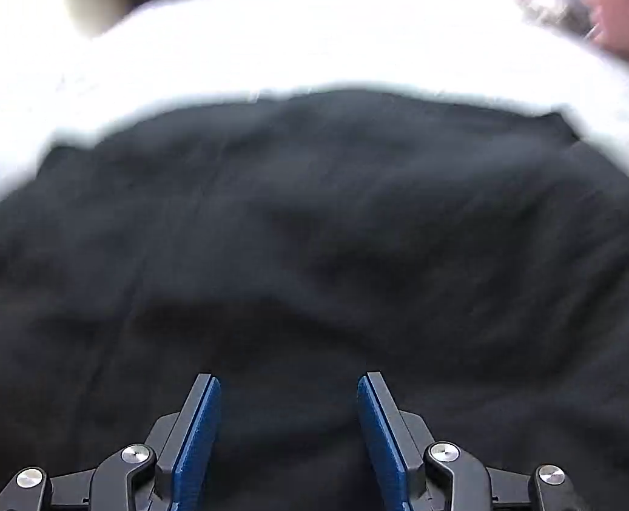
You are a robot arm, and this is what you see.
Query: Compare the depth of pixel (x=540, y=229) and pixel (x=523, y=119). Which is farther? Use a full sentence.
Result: Of the two, pixel (x=540, y=229) and pixel (x=523, y=119), the farther is pixel (x=523, y=119).
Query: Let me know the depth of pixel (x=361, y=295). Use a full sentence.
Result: Pixel (x=361, y=295) has a depth from the camera of 16.6 centimeters.
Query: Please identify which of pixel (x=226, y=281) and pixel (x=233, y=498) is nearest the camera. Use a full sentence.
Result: Of pixel (x=226, y=281) and pixel (x=233, y=498), the shallower in depth is pixel (x=233, y=498).
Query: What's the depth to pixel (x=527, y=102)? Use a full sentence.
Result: From the lens, pixel (x=527, y=102) is about 30.6 centimeters away.
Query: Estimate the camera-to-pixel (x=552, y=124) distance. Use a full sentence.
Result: The distance from the camera to pixel (x=552, y=124) is 26.6 centimeters.
